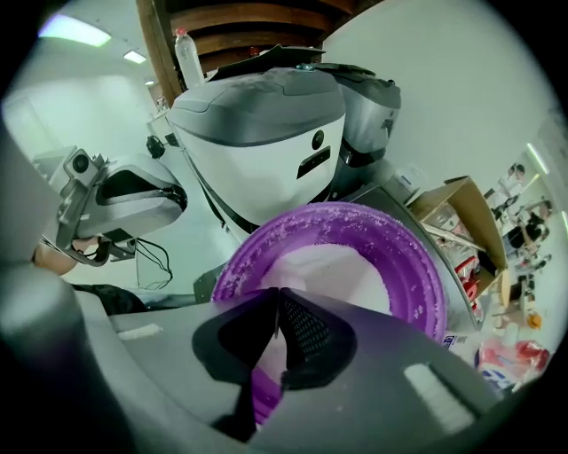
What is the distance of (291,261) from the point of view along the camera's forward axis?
0.148 meters

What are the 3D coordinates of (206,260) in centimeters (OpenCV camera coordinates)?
(-71.0, 35.9, 114.4)

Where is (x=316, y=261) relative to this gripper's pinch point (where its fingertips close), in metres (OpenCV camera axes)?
(0.047, -0.008, 0.041)

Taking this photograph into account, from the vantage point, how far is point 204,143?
0.226 meters

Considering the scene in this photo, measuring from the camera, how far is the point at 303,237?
0.130 m

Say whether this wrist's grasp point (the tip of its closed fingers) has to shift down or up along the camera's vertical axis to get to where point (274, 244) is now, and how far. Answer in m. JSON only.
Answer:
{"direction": "up", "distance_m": 0.034}

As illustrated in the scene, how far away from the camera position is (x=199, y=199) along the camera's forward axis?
1469 mm

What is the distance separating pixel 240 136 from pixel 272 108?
7.5cm

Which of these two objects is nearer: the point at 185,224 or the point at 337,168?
the point at 337,168

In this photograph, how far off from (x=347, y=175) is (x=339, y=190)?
113mm

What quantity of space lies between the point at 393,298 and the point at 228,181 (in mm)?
372

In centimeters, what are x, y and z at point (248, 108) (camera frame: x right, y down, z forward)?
(-5.7, -19.8, 18.9)

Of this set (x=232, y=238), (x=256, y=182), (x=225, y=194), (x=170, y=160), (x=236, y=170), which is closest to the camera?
(x=236, y=170)

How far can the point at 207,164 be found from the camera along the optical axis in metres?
0.294

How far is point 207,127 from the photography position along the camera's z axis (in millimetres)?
205

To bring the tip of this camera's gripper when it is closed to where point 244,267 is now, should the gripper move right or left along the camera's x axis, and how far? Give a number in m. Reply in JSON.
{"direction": "left", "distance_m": 0.020}

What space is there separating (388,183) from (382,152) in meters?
0.293

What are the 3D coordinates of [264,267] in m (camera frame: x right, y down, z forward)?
(-0.017, 0.044, 0.127)

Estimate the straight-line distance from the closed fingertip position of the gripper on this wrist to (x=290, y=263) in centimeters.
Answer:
4.5

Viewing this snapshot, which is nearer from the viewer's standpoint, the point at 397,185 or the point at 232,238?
the point at 397,185

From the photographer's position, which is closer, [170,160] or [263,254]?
[263,254]

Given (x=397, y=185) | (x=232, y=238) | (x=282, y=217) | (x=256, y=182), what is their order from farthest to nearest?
(x=232, y=238) → (x=397, y=185) → (x=256, y=182) → (x=282, y=217)

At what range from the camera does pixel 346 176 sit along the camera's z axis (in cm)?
78.3

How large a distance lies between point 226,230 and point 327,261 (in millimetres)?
1243

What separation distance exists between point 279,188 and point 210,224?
1205 mm

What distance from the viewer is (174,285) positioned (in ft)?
3.316

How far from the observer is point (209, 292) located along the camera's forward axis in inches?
8.21
